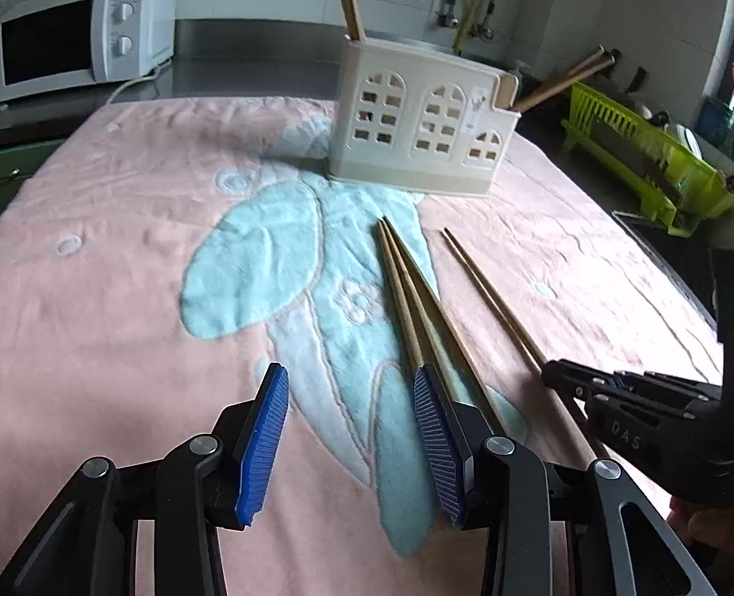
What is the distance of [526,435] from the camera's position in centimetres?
20.1

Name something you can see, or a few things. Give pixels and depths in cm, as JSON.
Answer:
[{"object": "pink towel", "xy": [105, 280], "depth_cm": 21.1}, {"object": "white microwave", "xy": [76, 38], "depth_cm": 45.0}, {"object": "cream utensil holder", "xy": [418, 127], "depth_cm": 33.1}, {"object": "single chopstick", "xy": [496, 297], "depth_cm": 28.4}, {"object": "green dish rack", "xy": [646, 153], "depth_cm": 58.5}]

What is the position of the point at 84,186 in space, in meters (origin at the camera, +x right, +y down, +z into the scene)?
(-0.277, -0.107, 0.279)

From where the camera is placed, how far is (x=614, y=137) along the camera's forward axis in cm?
64.5

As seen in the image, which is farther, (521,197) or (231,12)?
(231,12)

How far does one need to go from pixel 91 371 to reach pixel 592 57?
0.480 m

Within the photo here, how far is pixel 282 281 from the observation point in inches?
9.89

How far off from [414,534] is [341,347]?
11.6 centimetres

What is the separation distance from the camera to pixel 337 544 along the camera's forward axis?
14.2cm

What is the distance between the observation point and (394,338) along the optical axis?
0.238m

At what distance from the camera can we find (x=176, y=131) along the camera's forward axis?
0.392m

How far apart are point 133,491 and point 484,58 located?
4.546 feet

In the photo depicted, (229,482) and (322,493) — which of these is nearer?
(229,482)

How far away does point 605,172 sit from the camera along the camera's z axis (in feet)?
2.359

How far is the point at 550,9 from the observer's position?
806 mm

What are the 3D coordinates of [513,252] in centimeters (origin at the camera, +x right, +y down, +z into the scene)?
(14.0, -4.2, 33.6)

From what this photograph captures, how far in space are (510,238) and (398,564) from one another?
0.311 m

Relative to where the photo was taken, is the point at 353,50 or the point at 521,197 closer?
the point at 353,50
